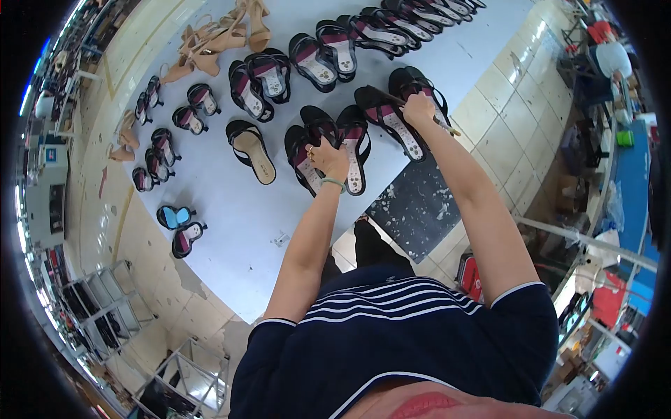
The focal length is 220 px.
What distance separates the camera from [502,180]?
49.88 inches

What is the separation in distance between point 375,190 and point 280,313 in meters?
0.441

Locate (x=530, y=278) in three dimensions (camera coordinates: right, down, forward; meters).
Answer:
(0.240, 0.100, 0.173)

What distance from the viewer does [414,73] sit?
0.559 metres

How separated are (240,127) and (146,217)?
6.239 ft

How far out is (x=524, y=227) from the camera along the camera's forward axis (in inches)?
51.35

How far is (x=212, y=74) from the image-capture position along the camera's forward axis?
57.6 cm

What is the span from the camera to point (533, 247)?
1.036 m

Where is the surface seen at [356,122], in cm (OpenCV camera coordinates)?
(4.7, -20.5, 55.3)

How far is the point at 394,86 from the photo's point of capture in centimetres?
53.5

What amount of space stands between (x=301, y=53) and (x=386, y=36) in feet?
0.817

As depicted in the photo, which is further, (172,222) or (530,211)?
(530,211)

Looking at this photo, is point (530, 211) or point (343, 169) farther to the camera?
point (530, 211)

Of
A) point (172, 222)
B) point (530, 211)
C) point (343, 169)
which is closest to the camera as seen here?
point (343, 169)

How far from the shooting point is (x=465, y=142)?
1.258 metres

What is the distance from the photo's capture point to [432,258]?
52.93 inches

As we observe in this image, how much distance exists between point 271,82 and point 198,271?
70.4 cm

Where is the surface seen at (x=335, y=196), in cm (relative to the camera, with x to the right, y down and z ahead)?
(-0.8, -0.4, 43.6)

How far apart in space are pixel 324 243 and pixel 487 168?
4.700 ft

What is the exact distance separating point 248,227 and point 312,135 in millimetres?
347

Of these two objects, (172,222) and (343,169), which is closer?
(343,169)

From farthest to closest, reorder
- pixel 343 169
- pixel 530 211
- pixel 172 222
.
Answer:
pixel 530 211, pixel 172 222, pixel 343 169

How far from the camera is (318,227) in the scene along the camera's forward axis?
0.400m
